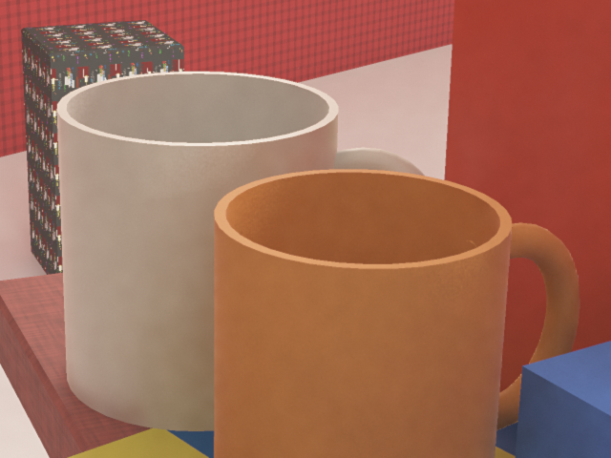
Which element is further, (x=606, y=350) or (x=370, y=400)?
(x=606, y=350)

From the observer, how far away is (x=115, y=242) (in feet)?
1.47

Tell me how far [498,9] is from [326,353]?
0.15 meters

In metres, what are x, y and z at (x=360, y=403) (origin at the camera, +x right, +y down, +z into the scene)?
(0.014, 0.043, 0.362)

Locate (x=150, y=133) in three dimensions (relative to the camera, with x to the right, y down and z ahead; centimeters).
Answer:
(-5.5, -3.4, 51.6)

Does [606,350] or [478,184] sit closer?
[606,350]

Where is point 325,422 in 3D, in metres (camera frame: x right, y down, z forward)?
(0.005, 0.048, 0.365)

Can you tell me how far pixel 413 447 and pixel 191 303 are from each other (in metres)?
0.11

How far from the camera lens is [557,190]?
44.9 centimetres

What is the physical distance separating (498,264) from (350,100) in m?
3.15

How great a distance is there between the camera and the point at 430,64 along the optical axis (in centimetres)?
387.1

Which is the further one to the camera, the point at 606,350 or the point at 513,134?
the point at 513,134

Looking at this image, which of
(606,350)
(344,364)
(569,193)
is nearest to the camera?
(344,364)

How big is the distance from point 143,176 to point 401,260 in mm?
81

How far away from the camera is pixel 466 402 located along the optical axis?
374mm

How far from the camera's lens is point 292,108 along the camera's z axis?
19.88 inches

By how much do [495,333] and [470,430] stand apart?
0.085ft

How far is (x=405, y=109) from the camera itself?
3444 millimetres

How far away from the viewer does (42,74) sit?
7.444 ft

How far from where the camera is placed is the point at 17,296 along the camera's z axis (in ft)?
1.85

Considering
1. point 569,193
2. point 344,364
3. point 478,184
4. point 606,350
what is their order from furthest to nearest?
point 478,184, point 569,193, point 606,350, point 344,364

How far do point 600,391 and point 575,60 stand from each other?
0.10 meters

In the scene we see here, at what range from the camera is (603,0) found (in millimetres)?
421
